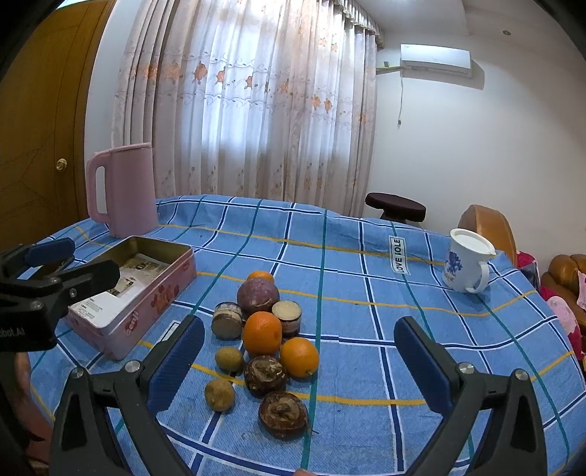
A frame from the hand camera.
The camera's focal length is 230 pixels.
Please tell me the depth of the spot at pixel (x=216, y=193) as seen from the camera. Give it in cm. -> Depth: 132.5 centimetres.
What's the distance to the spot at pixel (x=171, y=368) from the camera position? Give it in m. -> Around 0.070 metres.
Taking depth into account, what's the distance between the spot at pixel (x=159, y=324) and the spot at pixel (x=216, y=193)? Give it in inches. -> Around 47.1 inches, point to point.
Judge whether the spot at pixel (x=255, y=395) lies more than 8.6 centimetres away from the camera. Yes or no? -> Yes
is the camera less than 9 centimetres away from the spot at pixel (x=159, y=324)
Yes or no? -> No
